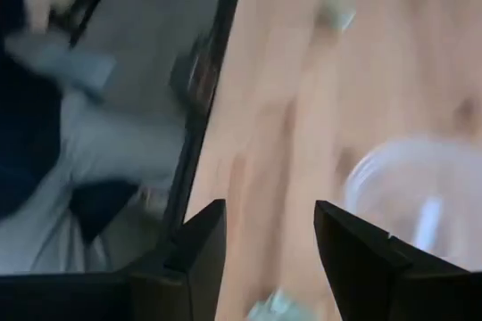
Suppose a bug flipped the camera feed horizontally. Would the cup at (x=428, y=205) then show up to the right or left of the packet at (x=275, y=307)?
Left
If the photo is revealed on screen with an upward wipe, which of the packet at (x=275, y=307) or the cup at (x=428, y=205) shows up first?
The packet
Exchanging the packet at (x=275, y=307) with the cup at (x=428, y=205), does the packet at (x=275, y=307) travel toward the image's left or right side?
Right
If y coordinates were measured upward from the bottom edge of the photo, which of the packet at (x=275, y=307) or the cup at (x=428, y=205) would have the larger y?
The cup
